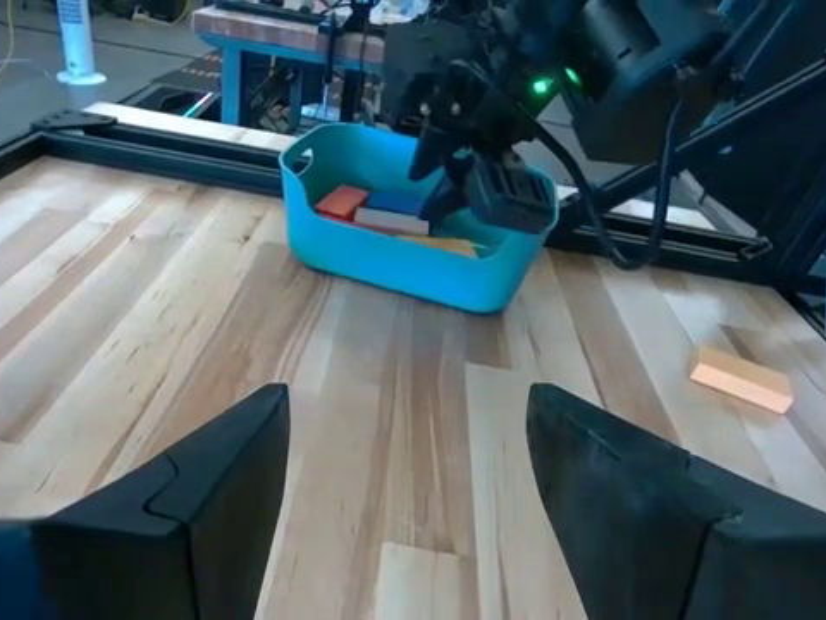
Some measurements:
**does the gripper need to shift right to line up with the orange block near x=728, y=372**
yep

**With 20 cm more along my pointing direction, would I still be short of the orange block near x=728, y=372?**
yep

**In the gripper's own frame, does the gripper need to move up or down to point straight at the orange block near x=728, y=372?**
down

